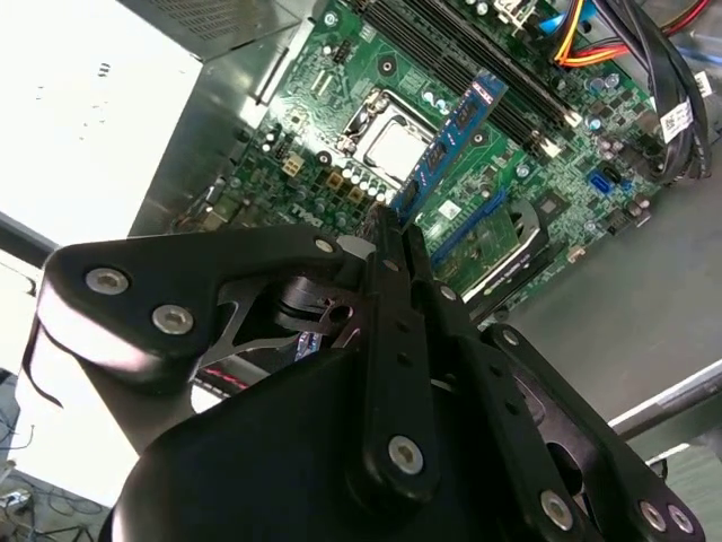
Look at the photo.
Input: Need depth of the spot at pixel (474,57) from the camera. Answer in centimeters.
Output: Somewhere near 26.4 cm.
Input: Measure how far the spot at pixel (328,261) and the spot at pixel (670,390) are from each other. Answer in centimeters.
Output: 17.8 cm
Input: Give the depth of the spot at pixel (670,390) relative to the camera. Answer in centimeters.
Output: About 19.7 cm.
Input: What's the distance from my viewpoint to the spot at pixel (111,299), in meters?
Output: Depth: 0.071 m.
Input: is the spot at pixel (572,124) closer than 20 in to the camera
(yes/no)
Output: Yes.
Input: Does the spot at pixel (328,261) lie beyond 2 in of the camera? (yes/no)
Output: Yes.
